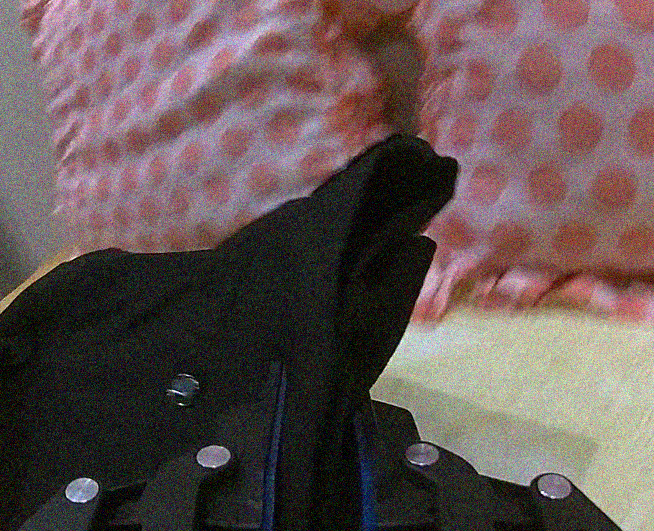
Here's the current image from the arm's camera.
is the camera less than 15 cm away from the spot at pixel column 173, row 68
No
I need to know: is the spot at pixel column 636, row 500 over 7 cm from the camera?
Yes
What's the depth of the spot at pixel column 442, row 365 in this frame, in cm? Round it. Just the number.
25
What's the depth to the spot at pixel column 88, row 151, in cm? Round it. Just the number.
41
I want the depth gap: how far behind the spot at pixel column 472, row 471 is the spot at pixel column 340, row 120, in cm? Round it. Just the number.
26
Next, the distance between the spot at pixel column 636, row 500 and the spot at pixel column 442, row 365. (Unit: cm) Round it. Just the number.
14
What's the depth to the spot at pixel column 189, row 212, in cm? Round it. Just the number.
38
